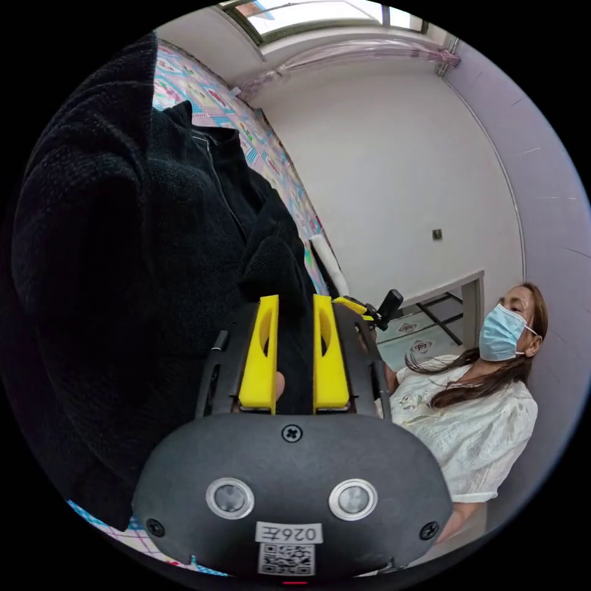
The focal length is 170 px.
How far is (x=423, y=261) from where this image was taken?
3.985 ft

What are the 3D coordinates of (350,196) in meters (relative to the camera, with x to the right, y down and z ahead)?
(0.414, -0.813, 1.183)

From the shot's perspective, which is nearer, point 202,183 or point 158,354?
point 158,354

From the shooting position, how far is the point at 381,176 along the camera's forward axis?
106.0 cm

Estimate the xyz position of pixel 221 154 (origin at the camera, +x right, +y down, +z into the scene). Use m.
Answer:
(-0.153, -0.290, 0.252)

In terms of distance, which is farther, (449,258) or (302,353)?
(449,258)

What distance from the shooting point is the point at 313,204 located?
4.196ft

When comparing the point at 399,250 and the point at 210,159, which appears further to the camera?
the point at 399,250

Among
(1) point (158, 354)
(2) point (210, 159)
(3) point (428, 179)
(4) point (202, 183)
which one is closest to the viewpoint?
(1) point (158, 354)

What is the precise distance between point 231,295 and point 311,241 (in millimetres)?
722

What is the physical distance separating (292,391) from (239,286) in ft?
0.563

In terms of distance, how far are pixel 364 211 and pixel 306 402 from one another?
4.510 ft

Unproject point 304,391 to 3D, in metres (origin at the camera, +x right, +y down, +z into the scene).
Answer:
(0.011, 0.158, 0.276)

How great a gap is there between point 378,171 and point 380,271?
2.717 ft

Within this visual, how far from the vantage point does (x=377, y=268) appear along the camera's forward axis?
1.332 meters

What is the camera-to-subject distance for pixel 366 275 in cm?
137.3

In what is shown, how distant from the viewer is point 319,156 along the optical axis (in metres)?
1.113

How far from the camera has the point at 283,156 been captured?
116.1 cm

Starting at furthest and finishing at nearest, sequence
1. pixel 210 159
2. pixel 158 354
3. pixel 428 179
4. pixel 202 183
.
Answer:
pixel 428 179 → pixel 210 159 → pixel 202 183 → pixel 158 354

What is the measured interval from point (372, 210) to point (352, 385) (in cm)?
145.2

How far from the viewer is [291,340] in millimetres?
295

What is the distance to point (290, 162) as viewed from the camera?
46.43 inches

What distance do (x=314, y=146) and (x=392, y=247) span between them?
1059mm
